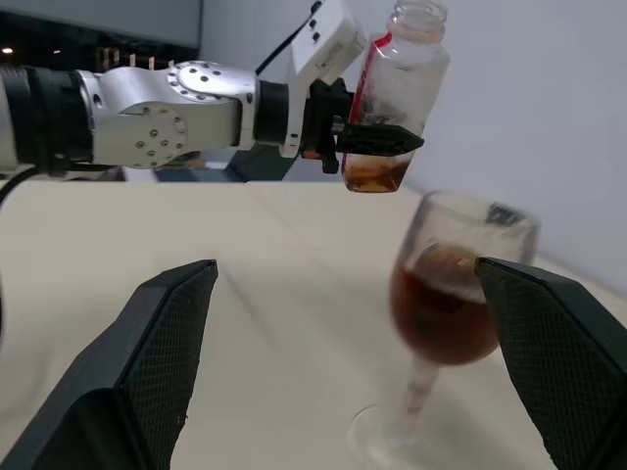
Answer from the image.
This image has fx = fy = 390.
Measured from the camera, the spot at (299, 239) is 57 cm away.
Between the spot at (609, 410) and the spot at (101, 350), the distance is 8 cm.
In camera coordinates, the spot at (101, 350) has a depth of 6 cm.
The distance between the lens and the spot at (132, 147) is 26 cm.
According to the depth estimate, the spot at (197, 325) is 9 cm from the camera.
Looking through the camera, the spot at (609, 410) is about 6 cm away.
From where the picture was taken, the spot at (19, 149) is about 23 cm away.
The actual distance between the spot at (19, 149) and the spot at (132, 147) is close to 6 cm.
